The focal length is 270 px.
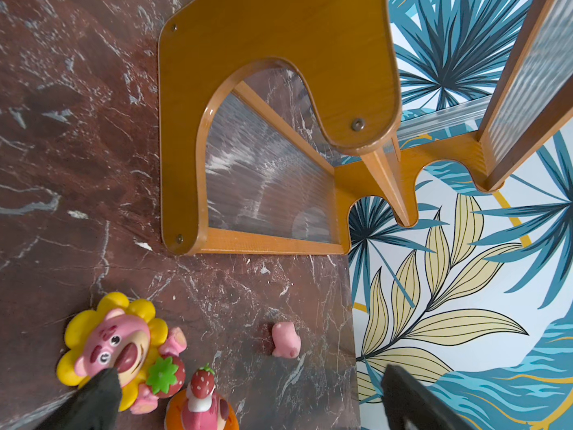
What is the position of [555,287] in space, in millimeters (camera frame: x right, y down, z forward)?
(536, 138, 628)

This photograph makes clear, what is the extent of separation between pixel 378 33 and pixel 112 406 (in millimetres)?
193

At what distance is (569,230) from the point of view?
2.120 ft

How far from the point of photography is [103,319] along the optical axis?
0.470ft

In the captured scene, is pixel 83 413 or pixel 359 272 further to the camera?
pixel 359 272

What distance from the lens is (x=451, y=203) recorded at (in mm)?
749

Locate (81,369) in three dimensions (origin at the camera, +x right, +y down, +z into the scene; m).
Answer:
(-0.111, 0.079, 0.133)

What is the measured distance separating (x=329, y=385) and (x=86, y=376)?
46.5 centimetres

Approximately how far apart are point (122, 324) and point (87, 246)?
51 millimetres

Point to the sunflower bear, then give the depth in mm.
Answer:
(113, 347), 137 mm

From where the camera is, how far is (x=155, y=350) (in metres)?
0.158

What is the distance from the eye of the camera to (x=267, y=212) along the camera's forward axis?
14.89 inches

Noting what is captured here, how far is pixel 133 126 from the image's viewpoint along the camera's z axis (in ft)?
0.653

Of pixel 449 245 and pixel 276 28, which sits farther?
pixel 449 245

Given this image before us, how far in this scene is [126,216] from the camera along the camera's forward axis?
182 mm

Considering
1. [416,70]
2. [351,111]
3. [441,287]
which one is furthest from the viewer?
[441,287]

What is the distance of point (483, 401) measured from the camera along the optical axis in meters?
0.620

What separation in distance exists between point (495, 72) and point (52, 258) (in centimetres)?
87.3
